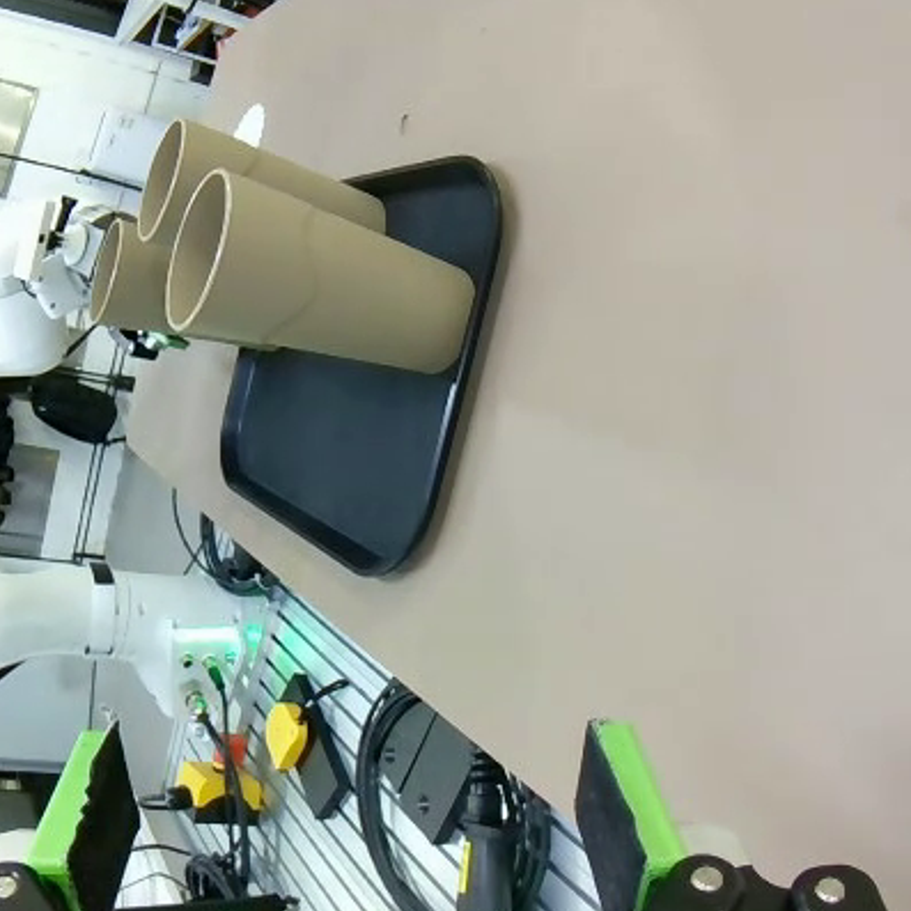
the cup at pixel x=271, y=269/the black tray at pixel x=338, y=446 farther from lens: black tray
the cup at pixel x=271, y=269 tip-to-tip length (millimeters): 171
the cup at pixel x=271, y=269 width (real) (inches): 2.8
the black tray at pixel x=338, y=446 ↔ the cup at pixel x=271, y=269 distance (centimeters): 20.8
